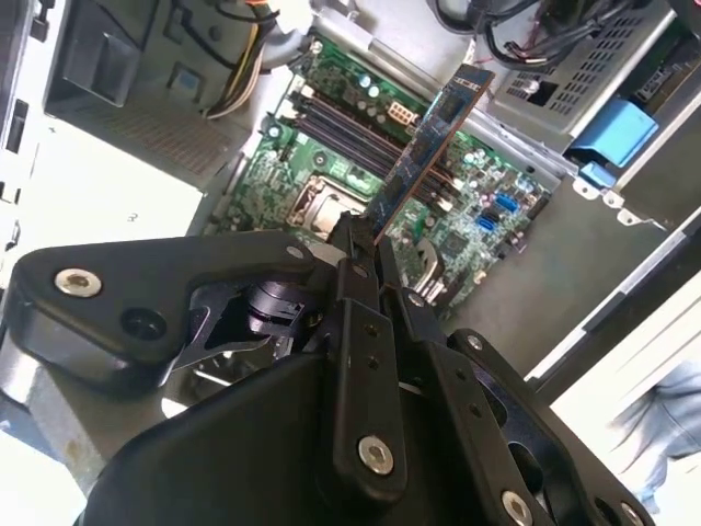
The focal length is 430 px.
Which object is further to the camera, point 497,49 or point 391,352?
point 497,49

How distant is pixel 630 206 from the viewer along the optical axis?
246 millimetres

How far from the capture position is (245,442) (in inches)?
2.47

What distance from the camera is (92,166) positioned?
0.728 ft

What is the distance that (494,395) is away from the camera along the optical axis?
0.10 meters

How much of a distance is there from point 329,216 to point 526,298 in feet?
0.60

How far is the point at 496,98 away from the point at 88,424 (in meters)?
0.37

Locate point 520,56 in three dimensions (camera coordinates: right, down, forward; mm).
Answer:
(115, -138, 288)

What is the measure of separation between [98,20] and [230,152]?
4.66 inches

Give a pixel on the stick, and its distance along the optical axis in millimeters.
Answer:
[429, 136], 145 millimeters

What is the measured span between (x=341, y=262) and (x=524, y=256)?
1.008 feet

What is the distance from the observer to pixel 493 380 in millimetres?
103

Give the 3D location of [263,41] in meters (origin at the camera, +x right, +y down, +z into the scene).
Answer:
(-0.065, -0.166, 0.324)

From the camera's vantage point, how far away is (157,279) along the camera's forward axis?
3.07 inches

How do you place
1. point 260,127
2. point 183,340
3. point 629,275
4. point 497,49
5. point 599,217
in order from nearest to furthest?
1. point 183,340
2. point 629,275
3. point 497,49
4. point 599,217
5. point 260,127

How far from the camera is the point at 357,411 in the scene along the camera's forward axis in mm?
69

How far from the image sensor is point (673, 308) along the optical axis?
0.25 meters

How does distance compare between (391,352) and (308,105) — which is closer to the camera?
(391,352)
